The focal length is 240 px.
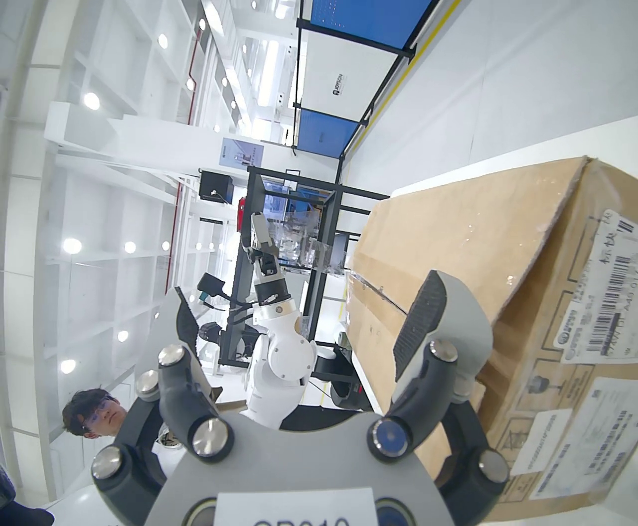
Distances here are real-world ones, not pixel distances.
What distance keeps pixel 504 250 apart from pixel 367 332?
0.738 ft

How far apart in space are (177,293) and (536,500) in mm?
268

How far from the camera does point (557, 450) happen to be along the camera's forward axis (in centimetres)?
13.9

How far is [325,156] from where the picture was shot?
443.3 centimetres

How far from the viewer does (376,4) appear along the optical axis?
1.779 m

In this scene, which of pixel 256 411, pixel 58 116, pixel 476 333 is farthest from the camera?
pixel 58 116

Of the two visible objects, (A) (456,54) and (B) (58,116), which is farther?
(B) (58,116)

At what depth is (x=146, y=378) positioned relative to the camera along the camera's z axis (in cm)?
7.7

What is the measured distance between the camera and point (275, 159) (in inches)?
170.67

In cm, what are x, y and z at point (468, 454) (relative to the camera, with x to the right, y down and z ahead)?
(4.8, 5.7, 6.9)

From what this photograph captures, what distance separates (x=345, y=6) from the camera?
6.074 feet

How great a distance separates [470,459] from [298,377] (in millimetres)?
356

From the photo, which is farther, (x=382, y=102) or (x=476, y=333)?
(x=382, y=102)

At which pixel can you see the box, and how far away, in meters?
[449, 240], 0.185 meters

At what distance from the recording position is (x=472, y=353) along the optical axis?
0.077 metres

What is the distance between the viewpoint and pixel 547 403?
0.425 ft

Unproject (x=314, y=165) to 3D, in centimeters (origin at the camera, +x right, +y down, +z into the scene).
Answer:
(9.1, -176.9, 438.9)

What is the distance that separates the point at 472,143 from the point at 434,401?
1670 mm
